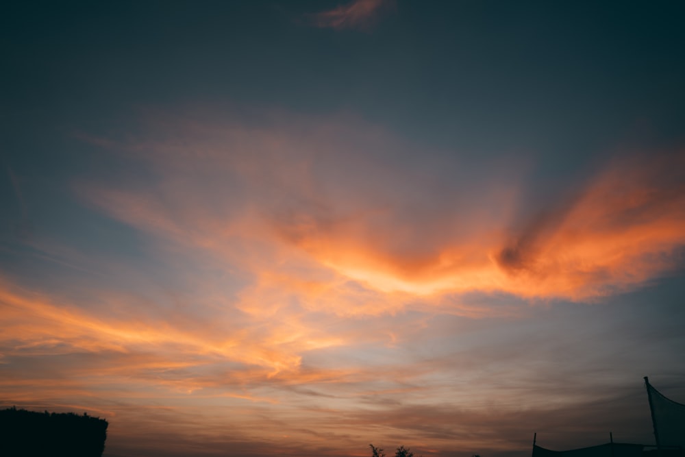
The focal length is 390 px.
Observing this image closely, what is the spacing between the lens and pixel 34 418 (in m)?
24.2

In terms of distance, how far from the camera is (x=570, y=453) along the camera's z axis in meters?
33.6

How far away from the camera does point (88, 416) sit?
87.9ft

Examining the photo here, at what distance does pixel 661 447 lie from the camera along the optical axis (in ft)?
74.9

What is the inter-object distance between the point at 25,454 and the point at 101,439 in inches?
180

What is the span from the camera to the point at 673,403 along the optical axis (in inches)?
906

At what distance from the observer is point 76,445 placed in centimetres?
2584

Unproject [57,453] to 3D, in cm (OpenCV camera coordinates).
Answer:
(-1837, 1450, 2498)

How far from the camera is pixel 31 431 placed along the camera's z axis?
2386cm

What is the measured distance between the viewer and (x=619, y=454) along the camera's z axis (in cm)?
2800

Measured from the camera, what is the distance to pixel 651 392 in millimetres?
23406

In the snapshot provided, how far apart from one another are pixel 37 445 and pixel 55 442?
105cm

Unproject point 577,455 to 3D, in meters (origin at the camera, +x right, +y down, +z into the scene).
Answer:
(19.85, 19.18, 32.75)

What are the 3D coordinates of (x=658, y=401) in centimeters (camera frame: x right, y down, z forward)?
(1906, 1045, 2334)

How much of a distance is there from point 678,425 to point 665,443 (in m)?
1.36
